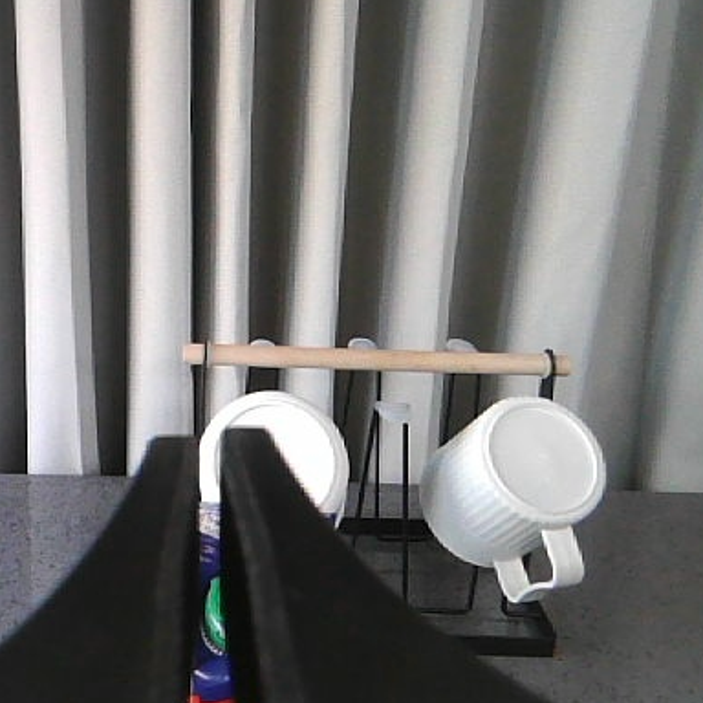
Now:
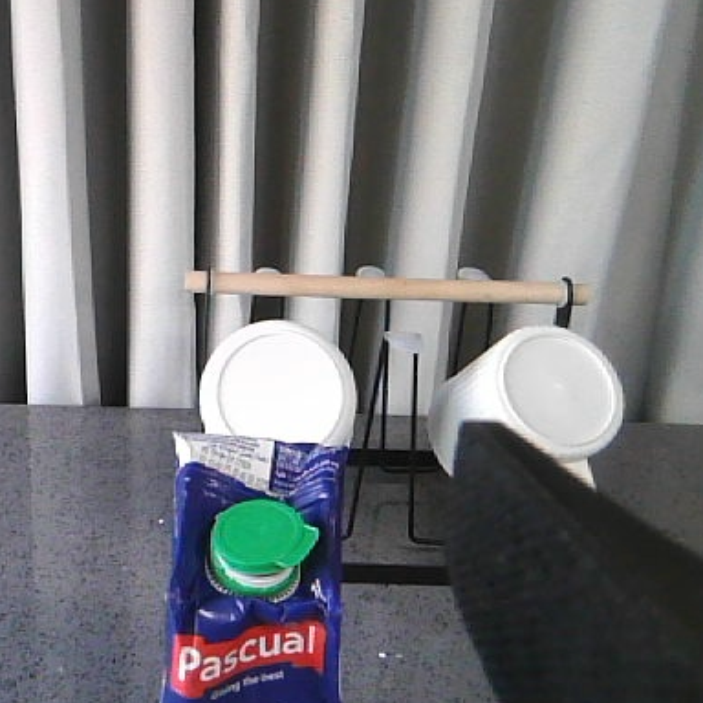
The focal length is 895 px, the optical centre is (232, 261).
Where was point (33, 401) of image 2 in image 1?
[34, 469]
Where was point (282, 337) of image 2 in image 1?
[277, 408]
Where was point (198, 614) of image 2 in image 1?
[194, 675]
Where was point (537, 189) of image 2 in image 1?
[521, 262]
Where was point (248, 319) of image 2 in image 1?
[244, 388]
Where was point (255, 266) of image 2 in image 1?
[251, 337]
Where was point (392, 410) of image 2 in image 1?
[385, 479]
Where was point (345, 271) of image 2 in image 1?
[337, 339]
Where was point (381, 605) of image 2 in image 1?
hidden
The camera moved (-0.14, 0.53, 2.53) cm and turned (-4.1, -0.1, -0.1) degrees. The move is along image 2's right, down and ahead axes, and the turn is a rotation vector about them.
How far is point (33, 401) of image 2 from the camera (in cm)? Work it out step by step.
Same point in image 1: (34, 469)
Lens distortion: small
With the camera's turn undone = (34, 469) rotated by (4.1, 0.1, 0.1) degrees = (38, 402)
Disparity in x = 38 − 33 = 5 px, too small to triangulate
Depth ≈ 73.5 cm
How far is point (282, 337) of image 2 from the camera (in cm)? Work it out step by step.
Same point in image 1: (277, 408)
Lens distortion: small
With the camera's turn undone = (277, 408) rotated by (4.1, 0.1, 0.1) degrees = (278, 343)
Disparity in y = 343 − 337 = 6 px, too small to triangulate
Depth ≈ 50.0 cm
